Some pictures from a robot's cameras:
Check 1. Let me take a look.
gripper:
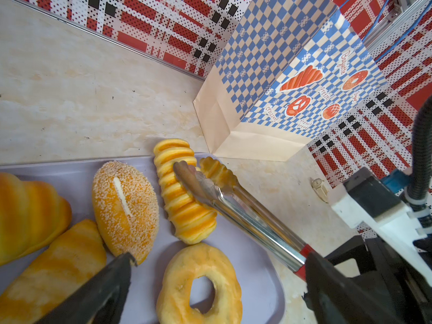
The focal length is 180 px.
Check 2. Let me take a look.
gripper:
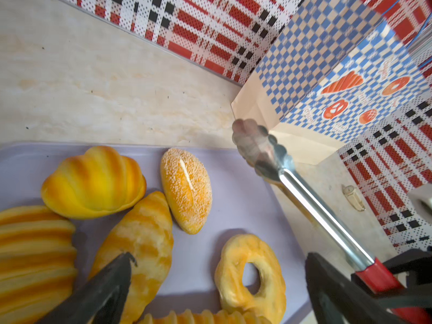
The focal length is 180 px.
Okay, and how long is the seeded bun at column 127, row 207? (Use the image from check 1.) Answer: 10.3 cm
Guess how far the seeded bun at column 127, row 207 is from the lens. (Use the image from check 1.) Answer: 18.4 cm
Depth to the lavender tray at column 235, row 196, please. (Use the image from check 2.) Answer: 31.8 cm
